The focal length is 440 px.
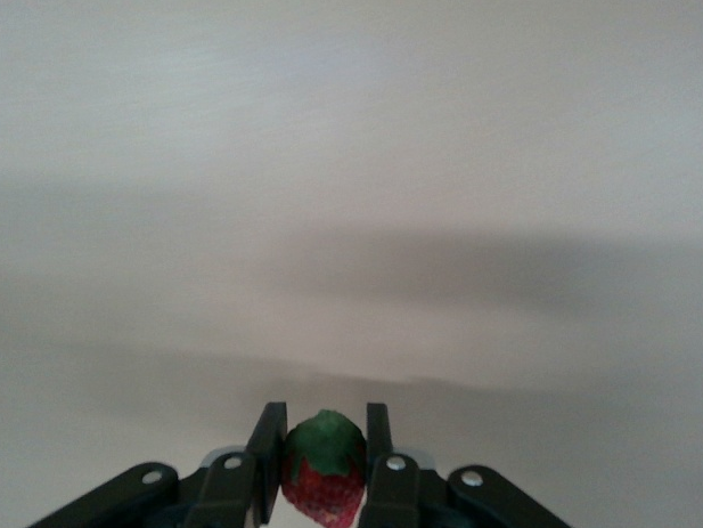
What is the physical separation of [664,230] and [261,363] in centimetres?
17.6

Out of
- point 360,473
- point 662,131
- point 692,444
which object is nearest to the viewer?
point 360,473

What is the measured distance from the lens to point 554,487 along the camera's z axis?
0.198m

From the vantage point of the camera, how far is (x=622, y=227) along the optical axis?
173 millimetres

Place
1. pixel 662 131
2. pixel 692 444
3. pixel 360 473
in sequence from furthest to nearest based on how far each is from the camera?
1. pixel 692 444
2. pixel 662 131
3. pixel 360 473

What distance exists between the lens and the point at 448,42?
165 mm

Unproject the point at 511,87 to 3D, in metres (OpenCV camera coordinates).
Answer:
(0.060, -0.067, 0.166)

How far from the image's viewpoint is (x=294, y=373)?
0.646 ft

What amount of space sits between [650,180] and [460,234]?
0.075 meters

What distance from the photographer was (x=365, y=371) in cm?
19.4

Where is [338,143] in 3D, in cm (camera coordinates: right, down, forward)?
(-0.5, -4.8, 17.5)

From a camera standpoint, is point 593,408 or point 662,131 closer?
point 662,131

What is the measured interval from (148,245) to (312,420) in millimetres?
104

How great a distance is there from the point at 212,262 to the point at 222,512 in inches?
4.56

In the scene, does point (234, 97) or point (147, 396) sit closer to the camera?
point (234, 97)

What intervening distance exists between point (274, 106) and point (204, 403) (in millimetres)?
135

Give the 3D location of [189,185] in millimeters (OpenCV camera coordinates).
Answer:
(-67, -33, 184)

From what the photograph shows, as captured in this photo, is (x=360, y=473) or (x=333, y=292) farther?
(x=333, y=292)

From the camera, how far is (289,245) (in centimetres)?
18.5

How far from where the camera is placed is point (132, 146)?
182 millimetres

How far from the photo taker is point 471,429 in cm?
19.6

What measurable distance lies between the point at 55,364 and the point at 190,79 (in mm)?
145

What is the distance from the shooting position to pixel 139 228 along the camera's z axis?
189 millimetres
